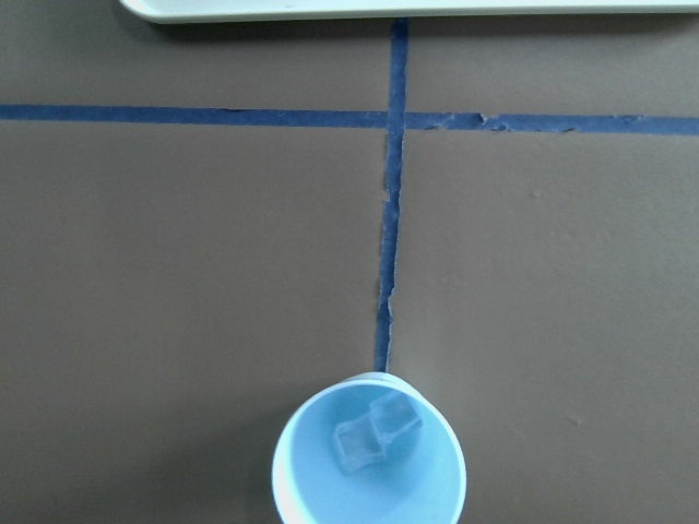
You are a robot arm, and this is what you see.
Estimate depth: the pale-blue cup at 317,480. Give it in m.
Depth: 0.248m.
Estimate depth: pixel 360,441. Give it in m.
Depth: 0.277m.
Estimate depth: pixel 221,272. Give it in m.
Depth: 0.296m.
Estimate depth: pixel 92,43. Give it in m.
Depth: 0.310m.
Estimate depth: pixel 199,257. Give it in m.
Depth: 0.298m.
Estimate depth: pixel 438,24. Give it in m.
Depth: 0.292m.
